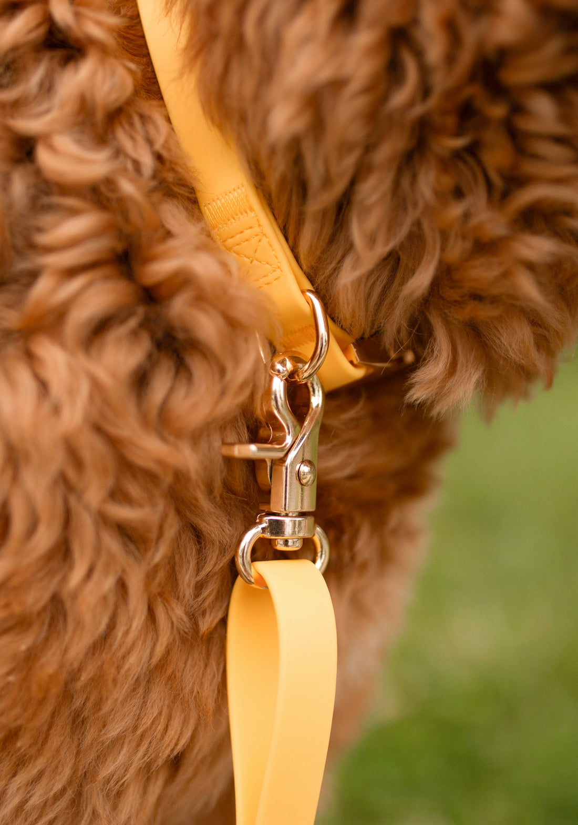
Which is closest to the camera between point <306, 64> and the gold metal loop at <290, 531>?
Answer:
Point <306, 64>.
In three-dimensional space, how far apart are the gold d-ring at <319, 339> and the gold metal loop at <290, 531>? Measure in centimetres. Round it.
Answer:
About 5cm.
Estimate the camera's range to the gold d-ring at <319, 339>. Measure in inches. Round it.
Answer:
About 11in.
